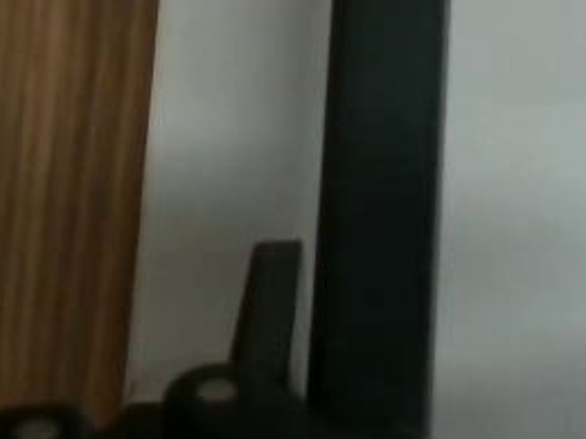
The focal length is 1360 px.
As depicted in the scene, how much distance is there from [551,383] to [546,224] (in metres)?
0.025

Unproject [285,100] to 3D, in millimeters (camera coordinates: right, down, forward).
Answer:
(-1, -20, 228)

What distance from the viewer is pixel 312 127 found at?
22.7 cm

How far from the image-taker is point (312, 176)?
22.6cm

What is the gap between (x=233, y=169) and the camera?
0.748ft

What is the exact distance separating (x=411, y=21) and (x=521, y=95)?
6.2cm

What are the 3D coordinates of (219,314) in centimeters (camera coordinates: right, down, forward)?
(-1.2, 1.5, 22.5)

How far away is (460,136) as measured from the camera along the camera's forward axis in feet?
0.733

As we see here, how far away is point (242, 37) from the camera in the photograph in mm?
231

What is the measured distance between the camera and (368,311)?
0.161m

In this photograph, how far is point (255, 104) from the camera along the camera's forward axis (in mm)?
229

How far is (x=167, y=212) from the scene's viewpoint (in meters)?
0.229

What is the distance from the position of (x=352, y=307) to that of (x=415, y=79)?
0.094 ft

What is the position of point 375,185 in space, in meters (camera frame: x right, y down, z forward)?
(0.010, -0.004, 0.162)

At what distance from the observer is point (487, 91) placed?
0.223 meters
